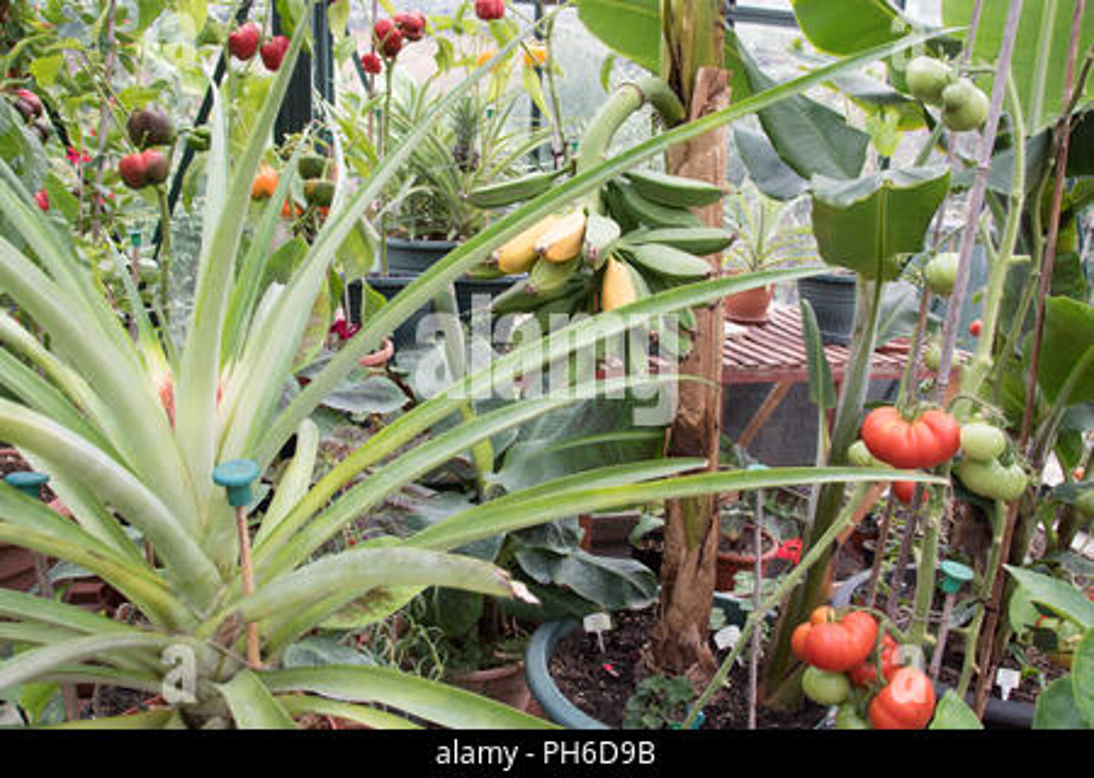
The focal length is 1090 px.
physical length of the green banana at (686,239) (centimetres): 12.1
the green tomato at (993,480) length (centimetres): 7.4
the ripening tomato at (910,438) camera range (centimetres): 102.3
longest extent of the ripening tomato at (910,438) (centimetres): 9.2
